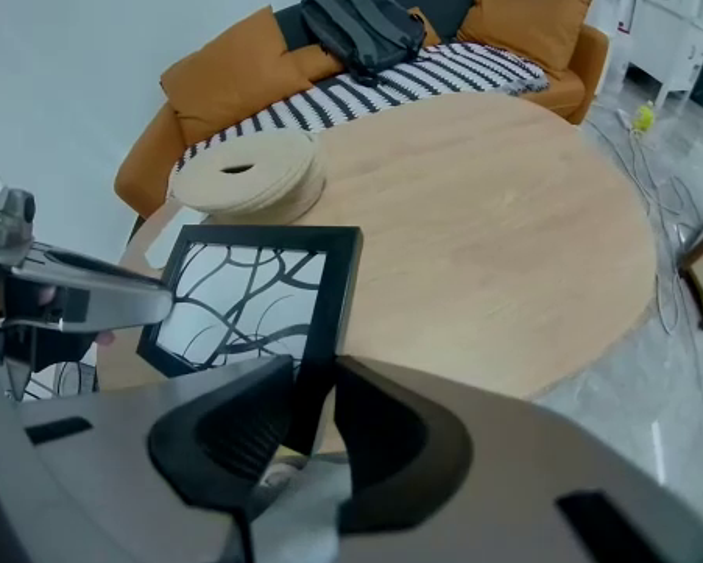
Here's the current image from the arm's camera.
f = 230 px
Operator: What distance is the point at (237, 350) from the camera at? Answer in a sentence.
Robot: As far as I can tell, the point at (237, 350) is 127mm from the camera.
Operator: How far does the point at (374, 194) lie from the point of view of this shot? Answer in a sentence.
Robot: In this image, the depth of the point at (374, 194) is roughly 313mm.
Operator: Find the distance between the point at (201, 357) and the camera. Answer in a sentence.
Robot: The point at (201, 357) sits 127mm from the camera.
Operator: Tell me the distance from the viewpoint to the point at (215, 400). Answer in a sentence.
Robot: The z-distance from the camera to the point at (215, 400) is 64mm.
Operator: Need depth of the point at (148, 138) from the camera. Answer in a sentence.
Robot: The distance from the camera to the point at (148, 138) is 486mm.
